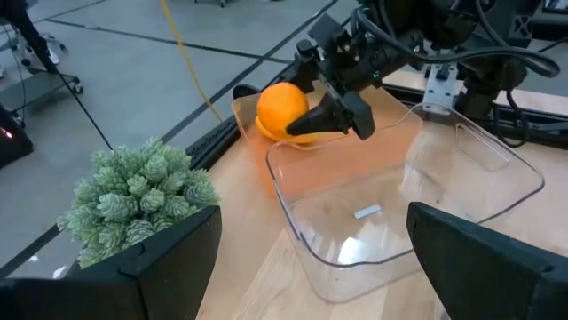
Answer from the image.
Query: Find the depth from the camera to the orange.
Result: 36.6 cm
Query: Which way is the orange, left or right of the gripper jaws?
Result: left
